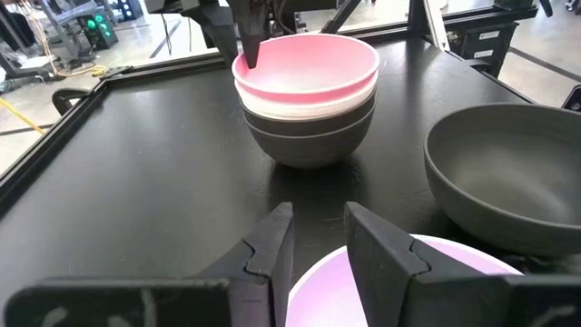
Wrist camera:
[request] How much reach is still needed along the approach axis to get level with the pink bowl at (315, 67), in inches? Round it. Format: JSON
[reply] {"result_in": 11}
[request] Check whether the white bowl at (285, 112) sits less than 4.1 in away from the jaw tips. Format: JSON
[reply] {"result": false}
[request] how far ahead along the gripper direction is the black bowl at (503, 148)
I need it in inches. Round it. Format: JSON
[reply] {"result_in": 7}
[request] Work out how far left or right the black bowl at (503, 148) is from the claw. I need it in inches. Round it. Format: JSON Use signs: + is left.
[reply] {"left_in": -8}
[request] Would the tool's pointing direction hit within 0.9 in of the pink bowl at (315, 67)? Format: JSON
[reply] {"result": false}
